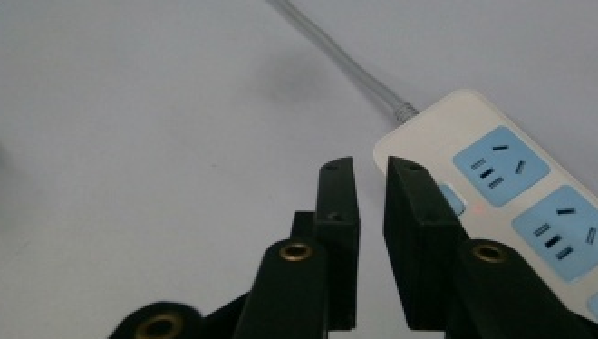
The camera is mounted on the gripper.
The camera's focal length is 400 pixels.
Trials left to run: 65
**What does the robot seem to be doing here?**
The gripper seems to be hovering near a power strip, perhaps to press its switch or plug something in.

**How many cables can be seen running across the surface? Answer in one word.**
One

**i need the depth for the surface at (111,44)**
Approximately 14.9 inches.

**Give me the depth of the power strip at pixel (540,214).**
Approximately 6.7 inches.

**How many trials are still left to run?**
There are 65 trials left to run.

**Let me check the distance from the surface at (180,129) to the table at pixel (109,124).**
Approximately 2.7 inches.

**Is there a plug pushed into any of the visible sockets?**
No, they're all empty.

